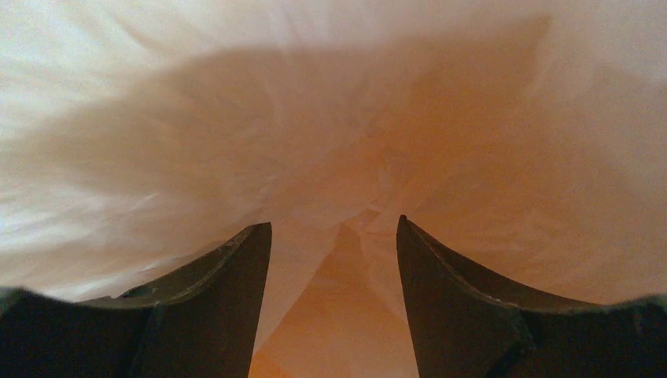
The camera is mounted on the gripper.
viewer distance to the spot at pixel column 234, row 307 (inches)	3.8
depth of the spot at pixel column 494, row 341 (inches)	2.4
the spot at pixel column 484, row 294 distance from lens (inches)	2.9
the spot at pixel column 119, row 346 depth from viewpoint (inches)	1.9
